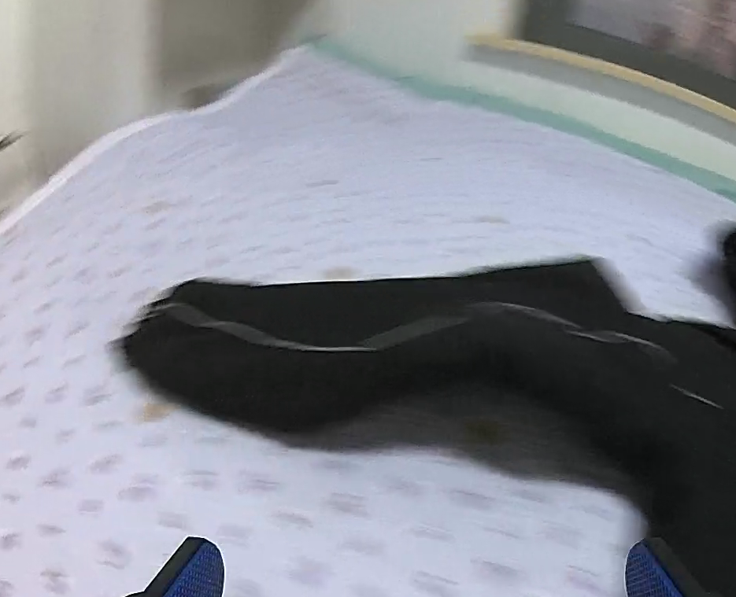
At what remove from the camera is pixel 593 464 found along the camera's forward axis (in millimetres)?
229

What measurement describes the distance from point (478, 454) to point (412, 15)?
3.260 ft

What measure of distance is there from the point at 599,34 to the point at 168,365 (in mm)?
1006

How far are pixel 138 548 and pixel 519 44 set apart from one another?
998 mm

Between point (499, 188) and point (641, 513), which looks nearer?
point (641, 513)

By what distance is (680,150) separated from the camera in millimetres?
771

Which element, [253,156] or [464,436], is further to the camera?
[253,156]

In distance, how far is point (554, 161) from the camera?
62.1 centimetres

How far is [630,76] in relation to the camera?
77.2cm

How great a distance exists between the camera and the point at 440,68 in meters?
0.952

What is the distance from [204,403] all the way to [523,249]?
29.8 centimetres

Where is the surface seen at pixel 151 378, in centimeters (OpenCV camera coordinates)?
(-13.2, 4.3, 27.2)

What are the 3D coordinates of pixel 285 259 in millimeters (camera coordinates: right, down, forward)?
(-67, -33, 389)

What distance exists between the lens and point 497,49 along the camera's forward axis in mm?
882

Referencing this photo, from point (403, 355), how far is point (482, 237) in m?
0.229

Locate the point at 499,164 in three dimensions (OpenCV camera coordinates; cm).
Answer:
(15.7, -17.2, 57.9)

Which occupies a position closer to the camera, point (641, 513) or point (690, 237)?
point (641, 513)

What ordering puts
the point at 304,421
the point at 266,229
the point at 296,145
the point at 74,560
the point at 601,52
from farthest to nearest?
the point at 601,52 → the point at 296,145 → the point at 266,229 → the point at 304,421 → the point at 74,560

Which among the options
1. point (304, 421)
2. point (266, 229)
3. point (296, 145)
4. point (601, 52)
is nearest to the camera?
point (304, 421)

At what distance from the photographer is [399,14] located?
0.943 m

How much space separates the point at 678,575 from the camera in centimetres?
6.7

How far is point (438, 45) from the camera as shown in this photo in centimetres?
93.3

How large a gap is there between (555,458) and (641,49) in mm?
953
